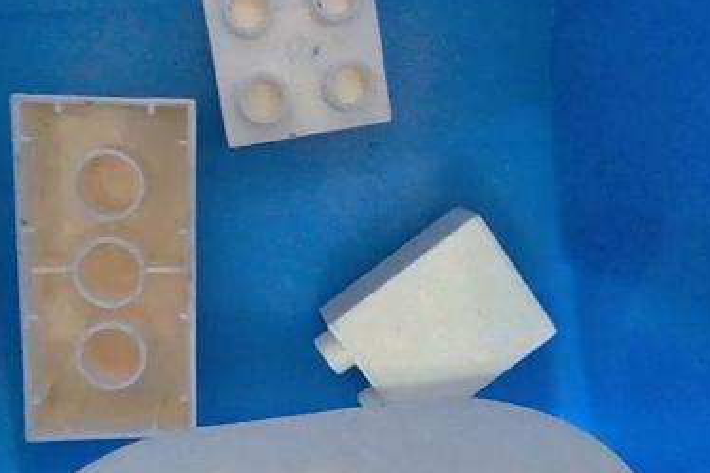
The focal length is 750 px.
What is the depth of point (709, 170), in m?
0.12
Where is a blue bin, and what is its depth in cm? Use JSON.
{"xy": [657, 16], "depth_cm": 12.6}
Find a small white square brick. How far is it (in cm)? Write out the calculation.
Location: (295, 35)
Opposite edges: (214, 61), (379, 34)
Apparent span = sqrt((379 - 214)^2 + (61 - 34)^2) = 167 px
Physical span ≈ 3.1 cm
Depth = focal length * physical span / apparent span = 750 * 3.1 / 167 = 13.9 cm
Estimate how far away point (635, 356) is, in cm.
14.4
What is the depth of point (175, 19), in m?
0.15
